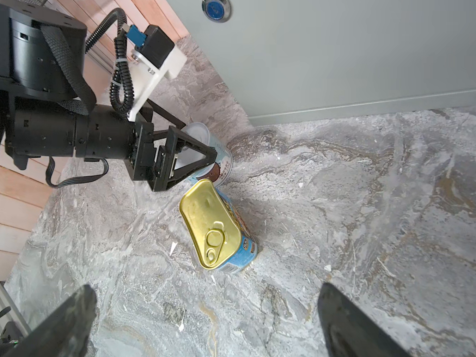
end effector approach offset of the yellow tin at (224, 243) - 0.12m
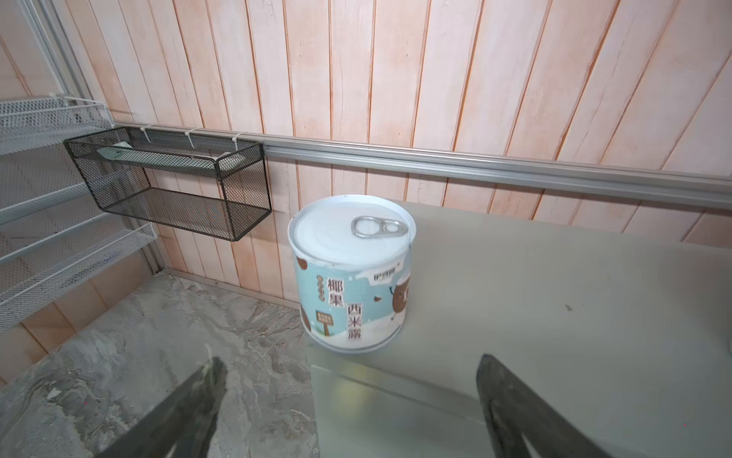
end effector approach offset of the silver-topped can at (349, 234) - 0.07m
